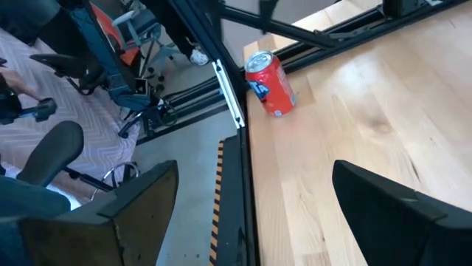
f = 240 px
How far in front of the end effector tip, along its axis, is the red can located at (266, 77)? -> approx. 32.5 cm
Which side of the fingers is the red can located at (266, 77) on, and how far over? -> 4.1 cm to the right
